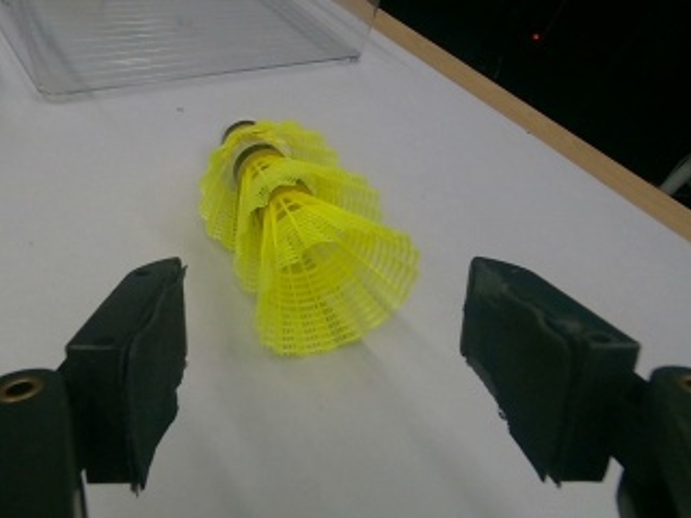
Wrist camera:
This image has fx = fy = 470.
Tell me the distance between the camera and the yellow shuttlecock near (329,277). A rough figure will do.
8 inches.

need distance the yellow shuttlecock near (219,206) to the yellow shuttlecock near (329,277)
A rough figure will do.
2 inches.

